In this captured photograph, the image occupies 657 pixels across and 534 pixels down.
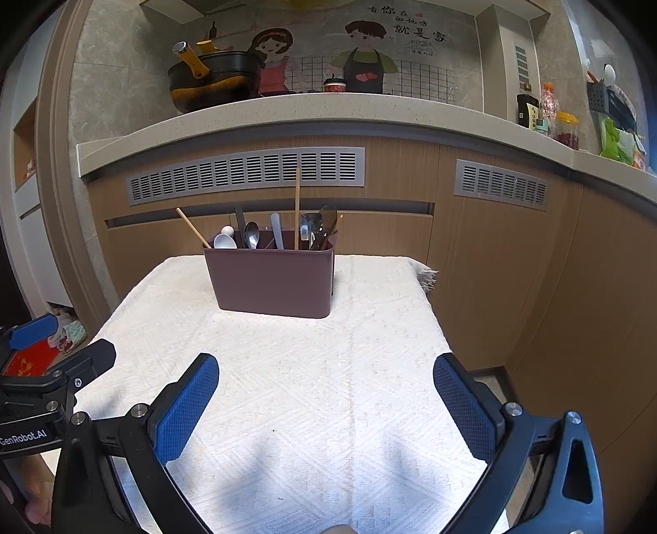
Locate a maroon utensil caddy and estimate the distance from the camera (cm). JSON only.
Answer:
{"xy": [271, 280], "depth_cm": 33.6}

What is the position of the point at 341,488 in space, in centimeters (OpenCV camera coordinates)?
(1.2, 18.1, 15.1)

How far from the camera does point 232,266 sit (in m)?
0.33

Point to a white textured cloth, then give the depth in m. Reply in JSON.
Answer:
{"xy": [310, 371], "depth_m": 0.272}

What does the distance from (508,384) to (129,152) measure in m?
1.35

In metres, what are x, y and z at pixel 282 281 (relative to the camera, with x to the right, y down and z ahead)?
(-0.061, 0.020, 0.336)

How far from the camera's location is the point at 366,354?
0.969 feet

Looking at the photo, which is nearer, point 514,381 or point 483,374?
point 514,381

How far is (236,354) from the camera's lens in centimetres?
29.2

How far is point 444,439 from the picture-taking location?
184 mm

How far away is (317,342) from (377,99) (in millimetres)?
422

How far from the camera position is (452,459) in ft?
0.53

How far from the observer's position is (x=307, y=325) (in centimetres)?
34.6

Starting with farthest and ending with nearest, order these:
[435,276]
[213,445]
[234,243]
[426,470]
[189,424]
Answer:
[435,276], [234,243], [213,445], [426,470], [189,424]

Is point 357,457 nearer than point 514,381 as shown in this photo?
Yes

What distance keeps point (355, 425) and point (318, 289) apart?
0.592ft

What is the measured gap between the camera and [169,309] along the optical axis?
1.210 ft

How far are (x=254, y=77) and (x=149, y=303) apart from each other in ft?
2.29

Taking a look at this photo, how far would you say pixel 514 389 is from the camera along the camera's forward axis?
631 mm
